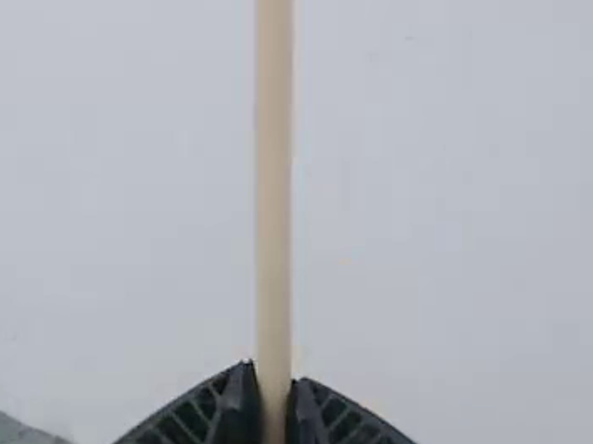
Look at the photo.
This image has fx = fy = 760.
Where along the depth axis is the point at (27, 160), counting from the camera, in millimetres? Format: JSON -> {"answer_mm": 435}
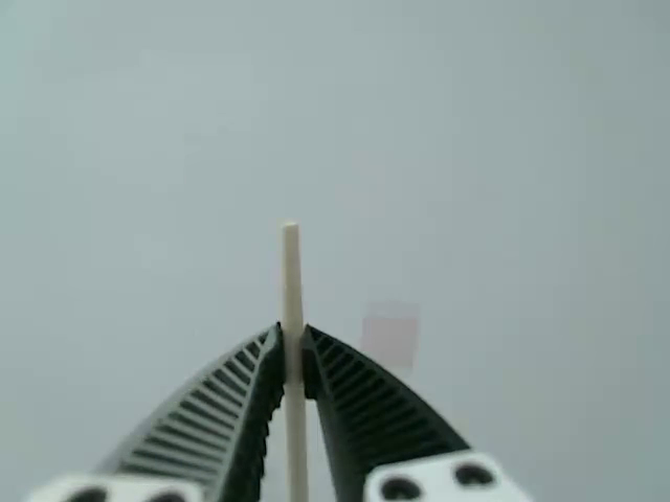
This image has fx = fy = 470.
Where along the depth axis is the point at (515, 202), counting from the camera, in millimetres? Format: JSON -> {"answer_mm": 458}
